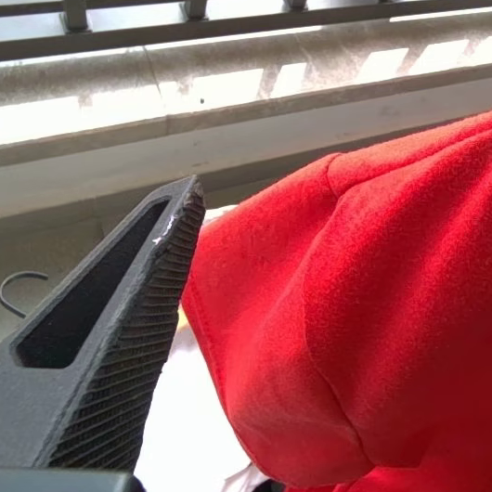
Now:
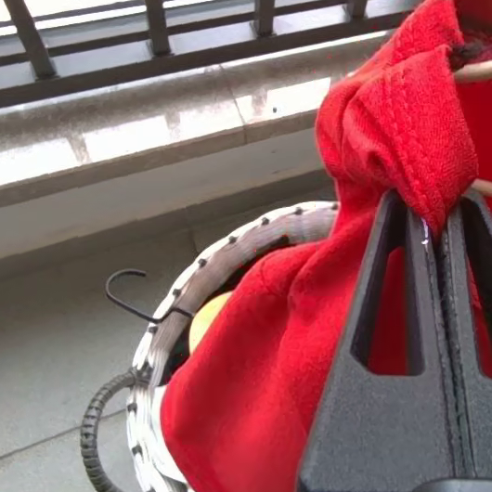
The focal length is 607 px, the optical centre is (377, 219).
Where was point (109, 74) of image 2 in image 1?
[12, 47]
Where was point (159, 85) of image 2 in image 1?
[72, 64]
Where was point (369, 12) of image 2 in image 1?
[310, 4]
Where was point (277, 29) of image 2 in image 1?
[210, 13]
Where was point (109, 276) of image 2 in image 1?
[5, 277]
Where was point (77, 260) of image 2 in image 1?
out of view
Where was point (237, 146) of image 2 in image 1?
[158, 136]
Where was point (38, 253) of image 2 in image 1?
out of view
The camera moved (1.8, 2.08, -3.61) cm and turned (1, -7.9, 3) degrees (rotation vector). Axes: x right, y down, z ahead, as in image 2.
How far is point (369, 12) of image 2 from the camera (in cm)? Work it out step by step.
In image 1: (310, 4)
Lens distortion: small
Corrected for the turn = (310, 4) rotated by (-1, 7.9, -3) degrees = (383, 19)
Shift in x = 383 - 369 = 14 px
Pixels from centre = 383 - 377 = 6 px
Depth = (focal length * move right - pixels from centre * move ahead) / shift = (607 * 1.8 - 6 * (-3.61)) / 14 = (1092.6 - (-21.66)) / 14 = 1114.26 / 14 = 79.6 cm
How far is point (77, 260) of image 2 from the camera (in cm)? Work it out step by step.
In image 1: out of view, so can't triangulate
Estimated depth ≈ 91.0 cm
